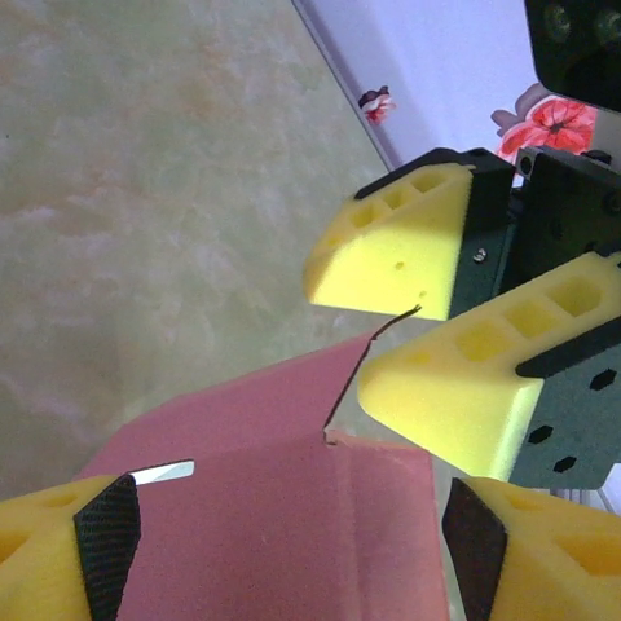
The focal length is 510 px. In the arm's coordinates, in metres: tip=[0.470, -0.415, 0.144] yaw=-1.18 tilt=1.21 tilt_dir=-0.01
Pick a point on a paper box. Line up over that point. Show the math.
Paper box: pixel (246, 549)
Going straight down, the gripper lands at: (29, 523)
Gap right in the image: about 0.012 m
Gap up in the image: about -0.011 m
Image right, in the arm's axes = (cos(yaw), sin(yaw)) = (cos(-1.18), sin(-1.18)) = (0.381, -0.925)
Image up, in the arm's axes = (-sin(yaw), cos(yaw)) = (0.925, 0.381)
Move = gap right * image right + gap up * image up = 0.012 * (0.381, -0.925) + (-0.011) * (0.925, 0.381) = (-0.006, -0.015) m
New position = tip + move = (0.470, -0.415) + (-0.006, -0.015) = (0.464, -0.430) m
Length of the move = sqrt((-0.006)^2 + (-0.015)^2) = 0.016 m
Lined up to begin with (within 0.02 m)? 0.016 < 0.02, so yes
